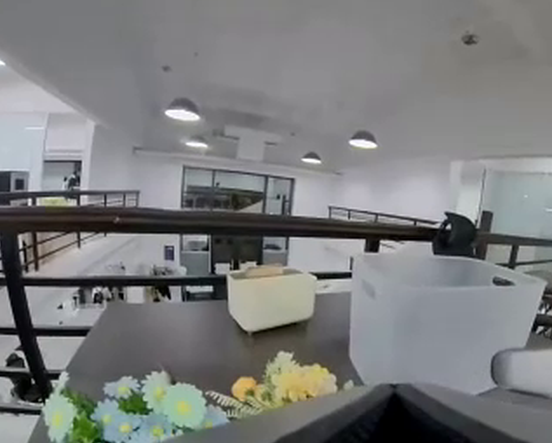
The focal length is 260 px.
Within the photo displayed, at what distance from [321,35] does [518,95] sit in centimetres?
283.1

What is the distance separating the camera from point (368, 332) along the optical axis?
1.240 feet

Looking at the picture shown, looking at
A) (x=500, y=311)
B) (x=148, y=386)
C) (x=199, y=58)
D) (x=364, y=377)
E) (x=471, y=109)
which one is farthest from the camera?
(x=199, y=58)

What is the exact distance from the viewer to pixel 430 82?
3.453 metres

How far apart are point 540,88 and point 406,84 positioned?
2.050 metres

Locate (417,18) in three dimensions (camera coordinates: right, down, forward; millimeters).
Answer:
(1375, -2443, 2401)

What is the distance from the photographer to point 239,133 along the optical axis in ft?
21.202

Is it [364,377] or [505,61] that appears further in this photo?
[505,61]

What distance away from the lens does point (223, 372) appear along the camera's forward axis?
1.503 ft

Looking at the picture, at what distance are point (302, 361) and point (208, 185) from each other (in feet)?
24.163

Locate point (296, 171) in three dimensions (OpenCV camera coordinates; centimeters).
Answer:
(55.0, -141.1, 760.7)

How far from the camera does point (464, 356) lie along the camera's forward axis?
286mm

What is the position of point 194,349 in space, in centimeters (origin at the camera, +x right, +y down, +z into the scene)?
(-18.3, 25.5, 53.5)

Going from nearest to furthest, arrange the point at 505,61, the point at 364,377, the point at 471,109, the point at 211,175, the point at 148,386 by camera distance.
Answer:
the point at 148,386 → the point at 364,377 → the point at 505,61 → the point at 471,109 → the point at 211,175

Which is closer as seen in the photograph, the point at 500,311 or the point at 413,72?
the point at 500,311

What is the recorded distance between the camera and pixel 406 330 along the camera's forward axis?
0.933 feet

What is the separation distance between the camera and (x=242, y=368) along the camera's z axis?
0.465 meters

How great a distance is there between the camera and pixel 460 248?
0.966 m

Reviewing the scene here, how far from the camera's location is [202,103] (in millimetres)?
5561

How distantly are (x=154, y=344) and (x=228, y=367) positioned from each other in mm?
195

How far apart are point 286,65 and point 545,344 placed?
4.605 meters

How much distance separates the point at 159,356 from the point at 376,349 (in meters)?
0.431

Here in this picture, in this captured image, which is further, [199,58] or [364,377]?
[199,58]
